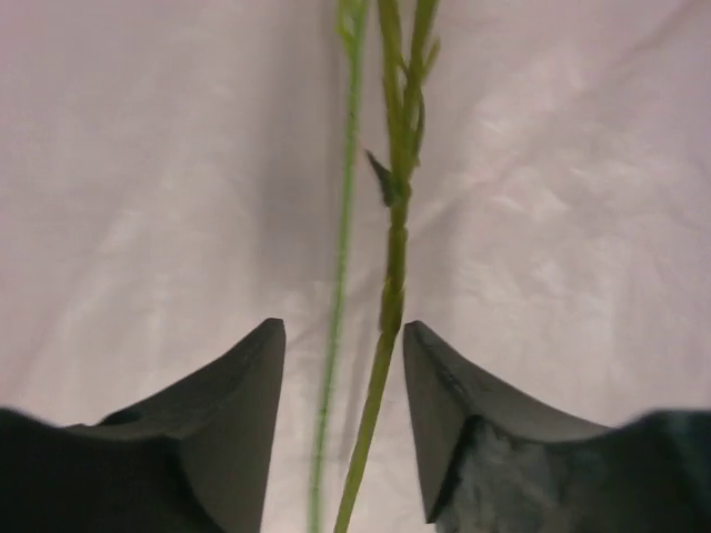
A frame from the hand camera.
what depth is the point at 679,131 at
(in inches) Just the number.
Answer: 8.4
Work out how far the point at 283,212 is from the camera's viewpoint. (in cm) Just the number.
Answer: 22.7
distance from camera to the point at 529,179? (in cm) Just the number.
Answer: 22.0
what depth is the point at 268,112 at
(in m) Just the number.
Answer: 0.222
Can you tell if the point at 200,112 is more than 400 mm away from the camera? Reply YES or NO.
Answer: NO.
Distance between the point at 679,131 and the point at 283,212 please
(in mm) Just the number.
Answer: 181
